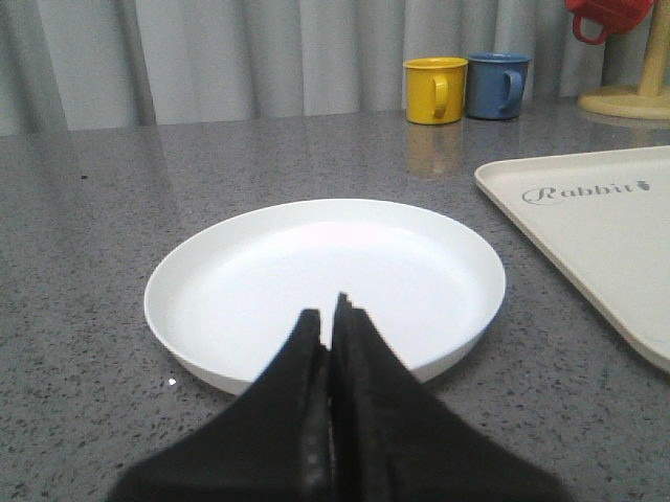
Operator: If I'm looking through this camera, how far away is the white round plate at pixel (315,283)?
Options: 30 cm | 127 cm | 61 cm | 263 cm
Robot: 30 cm
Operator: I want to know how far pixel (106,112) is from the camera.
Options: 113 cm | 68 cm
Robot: 68 cm
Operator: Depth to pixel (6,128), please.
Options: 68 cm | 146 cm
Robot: 68 cm
